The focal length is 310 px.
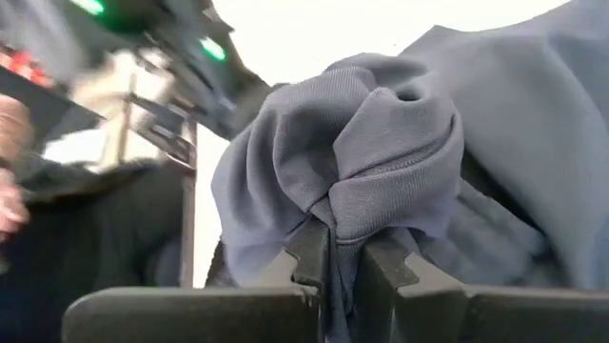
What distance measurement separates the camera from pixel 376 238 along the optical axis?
0.269ft

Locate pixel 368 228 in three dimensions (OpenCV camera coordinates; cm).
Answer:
(1.8, 1.6, 8.6)

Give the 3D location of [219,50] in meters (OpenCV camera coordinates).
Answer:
(-0.069, -0.099, 0.247)

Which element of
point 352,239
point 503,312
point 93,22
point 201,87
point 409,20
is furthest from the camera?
point 409,20

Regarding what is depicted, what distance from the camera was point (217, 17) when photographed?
24.7 centimetres

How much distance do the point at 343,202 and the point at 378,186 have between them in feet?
0.037

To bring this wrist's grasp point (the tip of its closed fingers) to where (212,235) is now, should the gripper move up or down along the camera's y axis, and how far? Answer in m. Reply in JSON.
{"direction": "down", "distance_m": 0.059}

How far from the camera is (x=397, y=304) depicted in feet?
0.199

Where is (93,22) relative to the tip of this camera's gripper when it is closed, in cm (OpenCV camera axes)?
(-13.6, -10.8, 7.2)

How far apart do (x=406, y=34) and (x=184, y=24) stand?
0.808 feet

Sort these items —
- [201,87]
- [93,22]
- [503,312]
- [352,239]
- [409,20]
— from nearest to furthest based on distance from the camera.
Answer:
[503,312] → [352,239] → [93,22] → [201,87] → [409,20]

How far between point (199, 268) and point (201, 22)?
0.874ft

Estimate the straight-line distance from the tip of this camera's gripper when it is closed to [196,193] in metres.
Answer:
0.354

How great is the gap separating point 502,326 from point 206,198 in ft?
1.331

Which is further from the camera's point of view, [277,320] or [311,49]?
[311,49]

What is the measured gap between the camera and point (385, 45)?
0.363 m

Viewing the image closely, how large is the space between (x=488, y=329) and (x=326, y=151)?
7.6 centimetres

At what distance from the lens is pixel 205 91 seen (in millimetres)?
262

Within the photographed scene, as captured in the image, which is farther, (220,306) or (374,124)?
(374,124)

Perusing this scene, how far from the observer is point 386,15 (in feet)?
1.255

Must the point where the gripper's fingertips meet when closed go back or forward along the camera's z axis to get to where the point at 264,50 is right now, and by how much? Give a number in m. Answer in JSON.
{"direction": "forward", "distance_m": 0.369}

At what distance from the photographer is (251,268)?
0.378 feet

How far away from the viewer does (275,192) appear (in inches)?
4.28

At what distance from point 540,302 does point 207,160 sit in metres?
0.439

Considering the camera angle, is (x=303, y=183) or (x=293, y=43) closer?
(x=303, y=183)

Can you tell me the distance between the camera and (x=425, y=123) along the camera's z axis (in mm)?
93

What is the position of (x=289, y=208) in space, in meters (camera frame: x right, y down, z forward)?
(-0.005, 0.012, 0.109)
